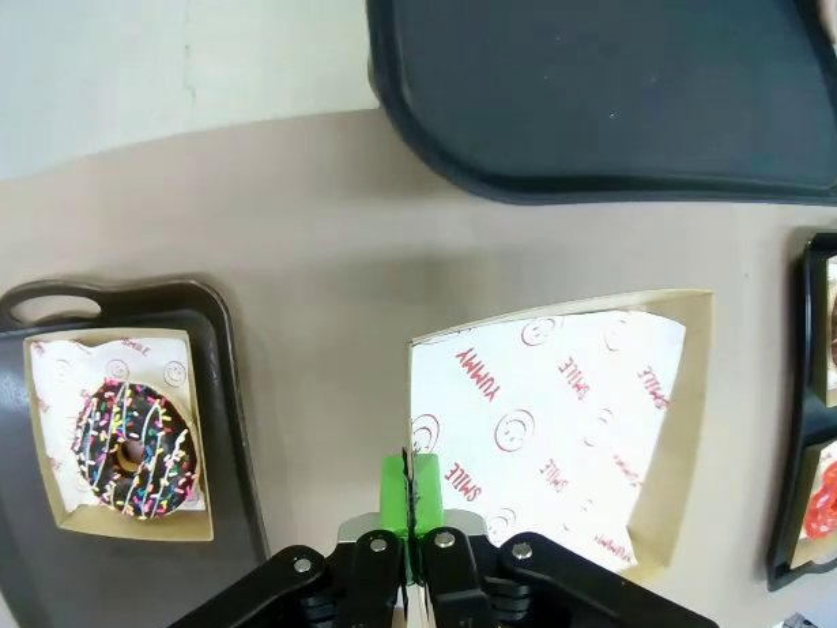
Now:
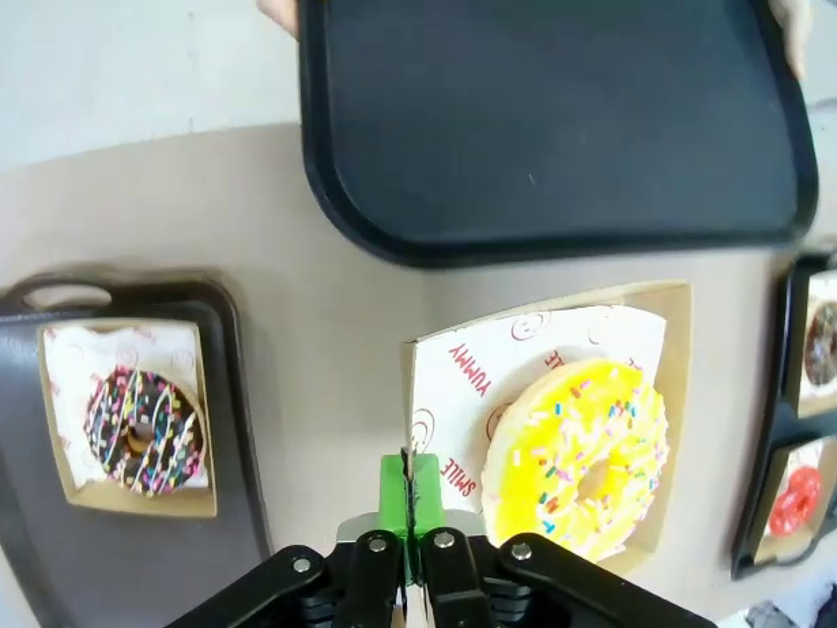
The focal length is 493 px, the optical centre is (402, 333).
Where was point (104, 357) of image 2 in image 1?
[93, 372]
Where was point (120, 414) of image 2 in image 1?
[108, 430]
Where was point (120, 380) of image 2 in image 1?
[108, 394]
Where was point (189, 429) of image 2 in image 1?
[181, 446]
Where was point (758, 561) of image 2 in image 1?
[795, 568]
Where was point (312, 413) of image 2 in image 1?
[313, 427]
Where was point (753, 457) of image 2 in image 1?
[783, 457]
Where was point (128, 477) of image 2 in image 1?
[118, 499]
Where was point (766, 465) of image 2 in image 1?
[799, 464]
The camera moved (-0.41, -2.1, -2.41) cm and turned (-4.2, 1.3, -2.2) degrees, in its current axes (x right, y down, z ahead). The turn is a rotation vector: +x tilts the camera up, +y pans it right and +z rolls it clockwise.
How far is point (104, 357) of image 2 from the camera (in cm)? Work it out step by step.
Same point in image 1: (93, 372)
Lens distortion: too large to triangulate
Estimated depth ≈ 31.9 cm
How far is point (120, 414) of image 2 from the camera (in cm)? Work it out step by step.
Same point in image 1: (108, 430)
Lens distortion: too large to triangulate
Estimated depth ≈ 29.6 cm
